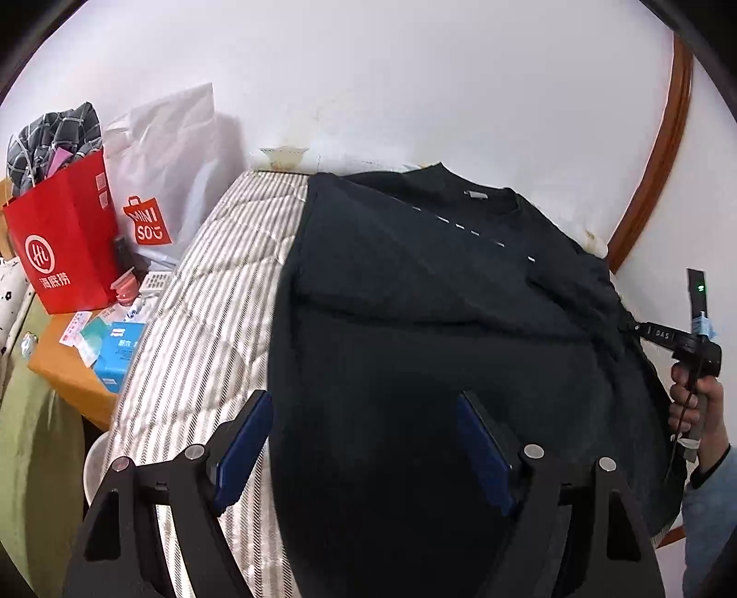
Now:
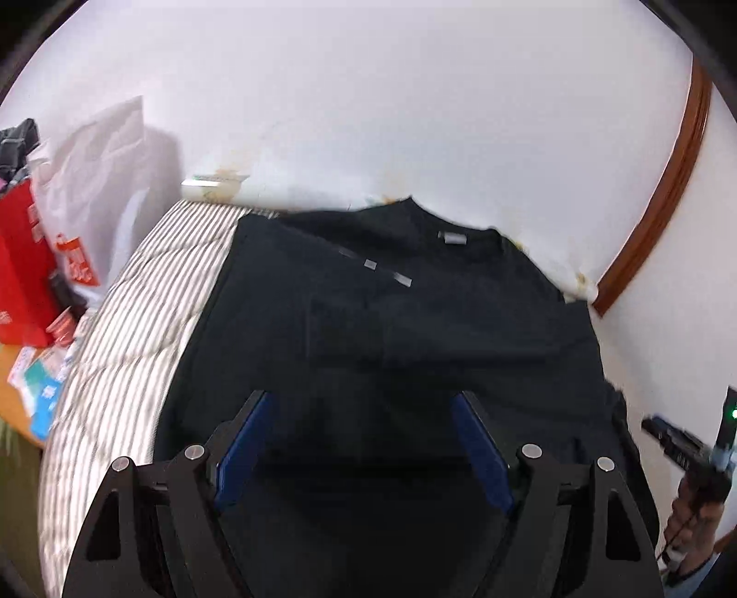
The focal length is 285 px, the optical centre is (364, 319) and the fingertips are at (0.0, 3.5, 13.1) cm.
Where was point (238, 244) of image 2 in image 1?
[312, 198]
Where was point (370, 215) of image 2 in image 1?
[410, 176]
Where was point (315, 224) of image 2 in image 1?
[370, 180]
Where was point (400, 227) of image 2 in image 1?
[435, 184]
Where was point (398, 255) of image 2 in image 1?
[434, 205]
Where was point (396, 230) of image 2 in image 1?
[432, 186]
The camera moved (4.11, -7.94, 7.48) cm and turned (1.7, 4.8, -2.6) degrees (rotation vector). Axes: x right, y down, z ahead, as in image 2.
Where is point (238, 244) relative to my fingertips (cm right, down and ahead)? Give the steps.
In image 1: (312, 198)
Lens distortion: too large to triangulate
Depth by eye ≈ 25.7 cm
Right of the camera ≈ -12.5 cm
Down from the camera ≈ -7.5 cm
Offset = (right, down, depth) − fingertips = (-12.5, -7.5, 25.7) − (0.0, 3.5, 13.1) = (-12.5, -11.0, 12.6) cm
Would closing now pinch that exact spot? no
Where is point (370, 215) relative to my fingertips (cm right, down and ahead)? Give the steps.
In image 1: (410, 176)
Lens distortion: too large to triangulate
Depth by eye ≈ 33.4 cm
Right of the camera ≈ 0.7 cm
Down from the camera ≈ -12.7 cm
Offset = (right, down, depth) − fingertips = (0.7, -12.7, 33.4) − (0.0, 3.5, 13.1) = (0.7, -16.2, 20.3) cm
Would closing now pinch that exact spot? no
